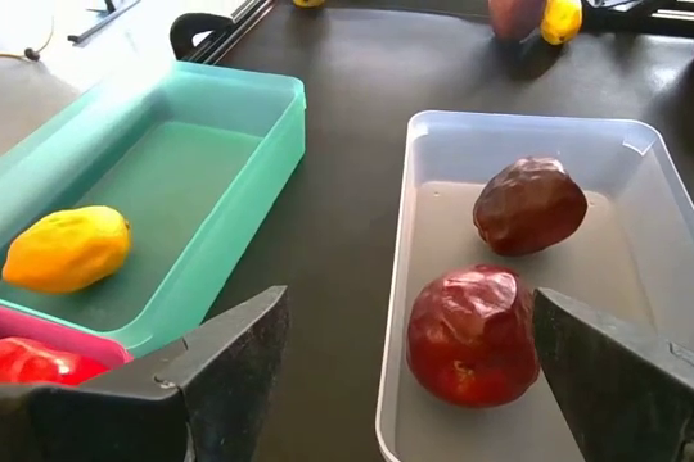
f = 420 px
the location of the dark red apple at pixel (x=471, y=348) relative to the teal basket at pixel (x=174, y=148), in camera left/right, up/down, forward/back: 24 centimetres right, 14 centimetres down and 21 centimetres back
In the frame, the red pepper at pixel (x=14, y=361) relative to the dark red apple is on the left.
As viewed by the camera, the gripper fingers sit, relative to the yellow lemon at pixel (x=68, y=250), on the right.
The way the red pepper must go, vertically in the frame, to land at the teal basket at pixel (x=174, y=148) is up.
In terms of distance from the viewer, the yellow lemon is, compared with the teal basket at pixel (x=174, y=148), closer.
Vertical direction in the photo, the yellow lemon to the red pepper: down.
